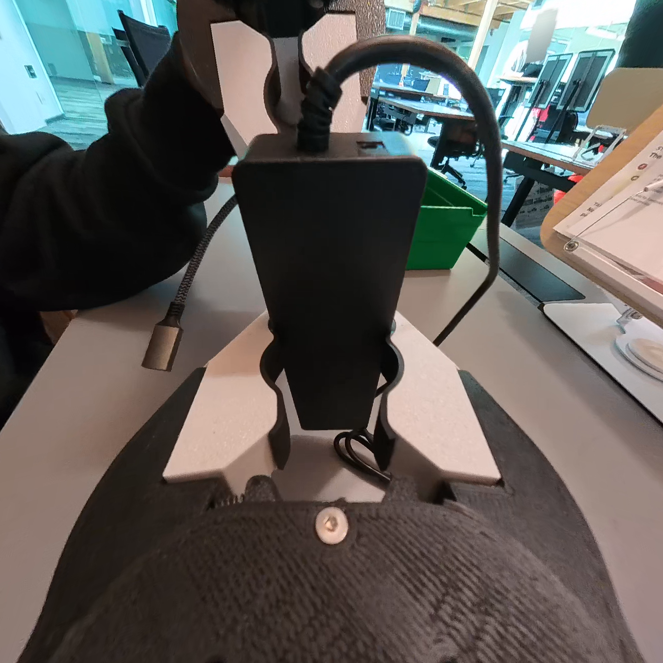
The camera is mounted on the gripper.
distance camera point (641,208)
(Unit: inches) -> 11.0 in
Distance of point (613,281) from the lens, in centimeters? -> 27.5 cm
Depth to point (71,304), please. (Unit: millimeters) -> 285 mm
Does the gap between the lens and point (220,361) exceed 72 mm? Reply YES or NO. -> YES
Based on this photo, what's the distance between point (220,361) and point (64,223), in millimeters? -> 264 mm
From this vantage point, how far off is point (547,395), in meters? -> 0.286 m
